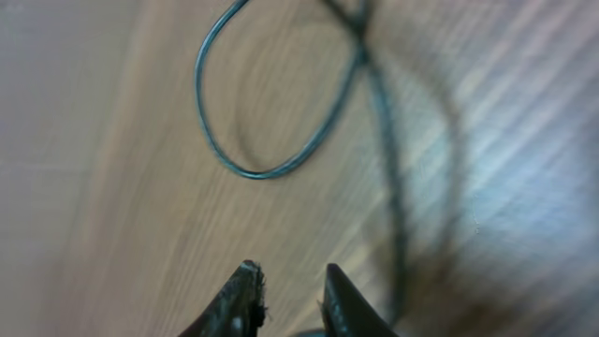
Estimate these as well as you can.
Pixel [186, 20] vs pixel [477, 153]: how much deeper into the scene is the first in centimetres?
Answer: 17.8 cm
Pixel [22, 129] vs pixel [417, 104]: how much deeper into the scene is the first in centimetres?
Answer: 22.9 cm
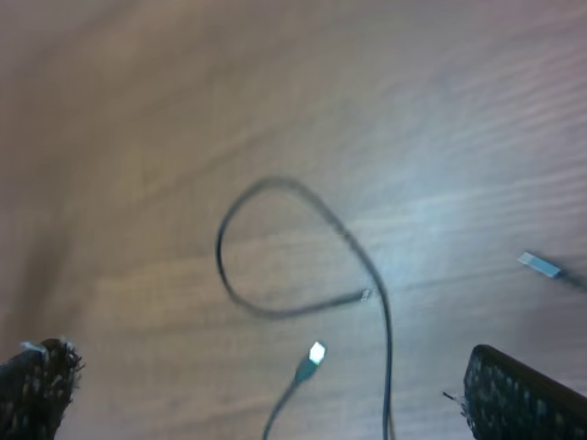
Pixel [257, 252] vs pixel [471, 368]: how much deeper into the scene is the first in centimetres?
Answer: 34.1 cm
Pixel [265, 218] vs pixel [510, 61]: how much deeper into the scene is the first in centimetres?
Answer: 8.6 cm
